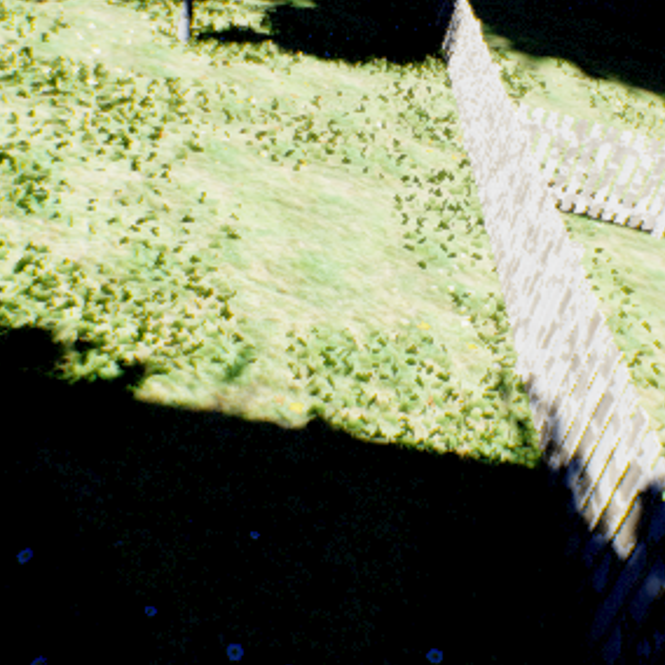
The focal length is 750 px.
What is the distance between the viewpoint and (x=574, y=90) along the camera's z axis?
1449 cm

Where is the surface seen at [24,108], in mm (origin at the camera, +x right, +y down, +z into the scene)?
(-3356, -2505, 8427)

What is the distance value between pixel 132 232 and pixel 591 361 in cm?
419

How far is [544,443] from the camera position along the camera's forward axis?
5655mm

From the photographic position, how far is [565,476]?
5.16 m

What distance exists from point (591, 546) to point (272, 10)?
43.4 ft

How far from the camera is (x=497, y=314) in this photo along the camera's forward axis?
719 centimetres

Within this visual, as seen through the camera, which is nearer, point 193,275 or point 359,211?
point 193,275

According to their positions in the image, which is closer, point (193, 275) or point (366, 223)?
point (193, 275)

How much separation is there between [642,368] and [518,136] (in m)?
2.74

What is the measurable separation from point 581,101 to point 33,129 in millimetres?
10401

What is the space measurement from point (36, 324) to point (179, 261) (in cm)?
139

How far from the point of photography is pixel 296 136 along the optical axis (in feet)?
30.7

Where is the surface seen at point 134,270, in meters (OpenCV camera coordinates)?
(-1.60, -0.56, 6.46)

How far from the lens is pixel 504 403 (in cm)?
616

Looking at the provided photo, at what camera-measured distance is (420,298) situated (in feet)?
23.4

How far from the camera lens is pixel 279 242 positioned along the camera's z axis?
7.38 m

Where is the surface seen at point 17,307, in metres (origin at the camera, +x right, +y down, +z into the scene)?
(-2.26, -0.23, 5.86)

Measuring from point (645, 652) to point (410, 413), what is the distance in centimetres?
239

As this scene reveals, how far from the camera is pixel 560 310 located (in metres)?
5.72

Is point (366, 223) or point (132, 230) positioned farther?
point (366, 223)
